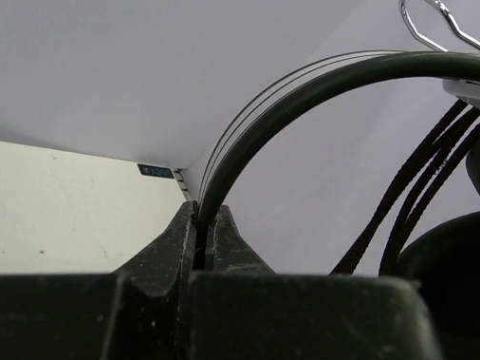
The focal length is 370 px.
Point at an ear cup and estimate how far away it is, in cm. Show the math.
Pixel: (470, 264)
Endpoints: (462, 217), (462, 335)
Apparent size = 335 - 217 = 118 px
Real size ≈ 5.0 cm
Distance = focal length · real size / apparent size = 370 · 5.0 / 118 = 15.7 cm
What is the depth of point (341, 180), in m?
0.772
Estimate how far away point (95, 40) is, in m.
0.574
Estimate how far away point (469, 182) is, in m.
0.635
